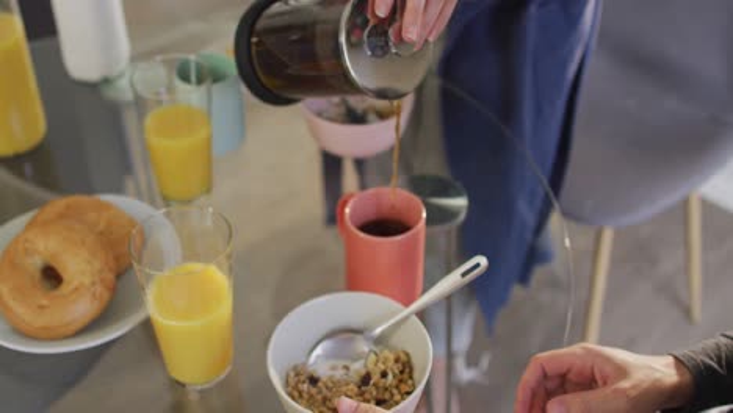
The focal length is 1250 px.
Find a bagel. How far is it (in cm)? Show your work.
Location: (94, 221)
Opposite edges: (49, 202), (127, 240)
Span in the image = √((127 - 49)² + (240 - 202)²) = 87 px
Physical span ≈ 7.3 cm
Distance = focal length · physical span / span in the image = 1250 · 7.3 / 87 = 104.9 cm
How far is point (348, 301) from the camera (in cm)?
99.9
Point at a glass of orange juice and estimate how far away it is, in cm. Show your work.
Location: (188, 290)
Opposite edges: (177, 205), (202, 387)
Span in the image = √((202 - 177)² + (387 - 205)²) = 184 px
Physical span ≈ 14.3 cm
Distance = focal length · physical span / span in the image = 1250 · 14.3 / 184 = 97.1 cm
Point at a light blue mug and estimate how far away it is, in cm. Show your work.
Location: (223, 100)
Opposite edges: (210, 53), (234, 149)
Span in the image = √((234 - 210)² + (149 - 53)²) = 99 px
Physical span ≈ 9.5 cm
Distance = focal length · physical span / span in the image = 1250 · 9.5 / 99 = 119.9 cm
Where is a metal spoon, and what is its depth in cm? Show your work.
Location: (365, 340)
Opposite edges: (309, 366), (487, 262)
Span in the image = √((487 - 309)² + (366 - 262)²) = 206 px
Physical span ≈ 16.5 cm
Distance = focal length · physical span / span in the image = 1250 · 16.5 / 206 = 100.1 cm
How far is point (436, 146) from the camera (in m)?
1.327
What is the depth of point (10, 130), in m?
1.179
